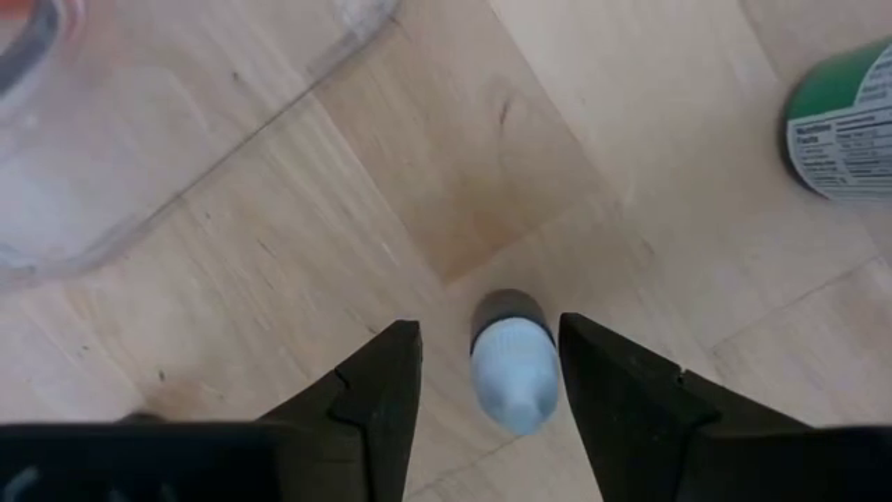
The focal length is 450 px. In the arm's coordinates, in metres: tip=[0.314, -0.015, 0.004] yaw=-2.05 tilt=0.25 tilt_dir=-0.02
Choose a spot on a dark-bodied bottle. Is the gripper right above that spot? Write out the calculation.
Dark-bodied bottle: pixel (513, 367)
Going straight down, the gripper lands at: (491, 329)
Error right in the picture ≈ 0.004 m
Error up in the picture ≈ 0.002 m
Picture right, in the arm's axes = (cos(yaw), sin(yaw)) = (cos(-2.05), sin(-2.05)) = (-0.461, -0.887)
Picture up, in the arm's axes = (-sin(yaw), cos(yaw)) = (0.887, -0.461)
Move = error right × picture right + error up × picture up = 0.004 × (-0.461, -0.887) + 0.002 × (0.887, -0.461) = (0.000, -0.004) m
Goal = tip + move = (0.314, -0.015) + (0.000, -0.004) = (0.314, -0.019) m
Distance to move = √(0.000² + (-0.004)²) = 0.004 m
Lined up (within 0.02 m)? 0.004 < 0.02, so yes
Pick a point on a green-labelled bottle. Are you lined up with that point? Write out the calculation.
Green-labelled bottle: pixel (843, 119)
Going straight down, the gripper lands at: (491, 329)
Error right in the picture ≈ 0.067 m
Error up in the picture ≈ 0.047 m
Picture right, in the arm's axes = (cos(yaw), sin(yaw)) = (cos(-2.05), sin(-2.05)) = (-0.461, -0.887)
Picture up, in the arm's axes = (-sin(yaw), cos(yaw)) = (0.887, -0.461)
Move = error right × picture right + error up × picture up = 0.067 × (-0.461, -0.887) + 0.047 × (0.887, -0.461) = (0.011, -0.081) m
Goal = tip + move = (0.314, -0.015) + (0.011, -0.081) = (0.325, -0.096) m
Distance to move = √(0.011² + (-0.081)²) = 0.082 m
Lined up (within 0.02 m)? 0.082 ≥ 0.02, so no
